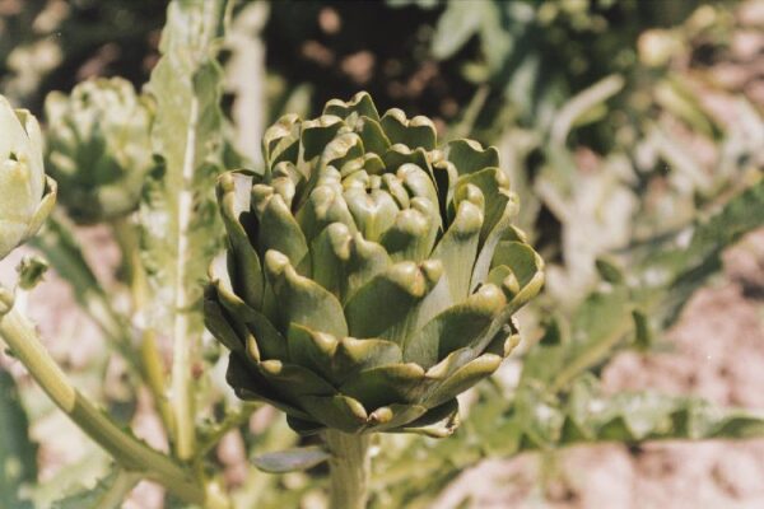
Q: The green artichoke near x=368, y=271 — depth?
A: Its depth is about 474 millimeters.
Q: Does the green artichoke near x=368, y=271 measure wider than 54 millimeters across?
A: Yes
